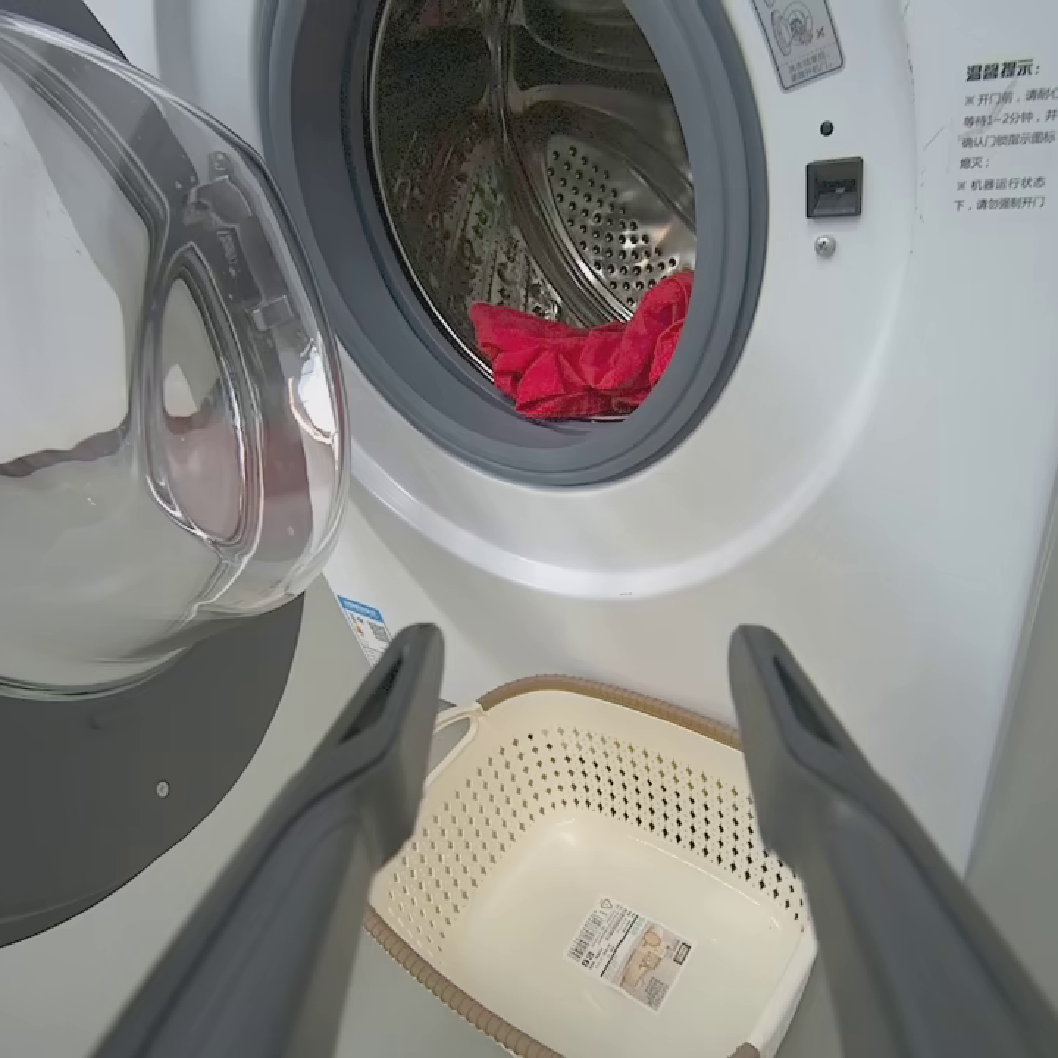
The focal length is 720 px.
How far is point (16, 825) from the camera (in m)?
0.27
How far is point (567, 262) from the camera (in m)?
0.76
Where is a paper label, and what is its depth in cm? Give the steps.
Location: (625, 949)
Endpoints: (583, 924), (676, 978)
Size in the image = sqrt((676 - 583)**2 + (978 - 924)**2) = 108 px
Actual size ~ 7.8 cm
Depth = focal length * actual size / size in the image = 720 * 7.8 / 108 = 52.0 cm
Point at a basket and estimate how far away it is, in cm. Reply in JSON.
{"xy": [585, 898], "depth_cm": 57.8}
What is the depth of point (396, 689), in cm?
9.3
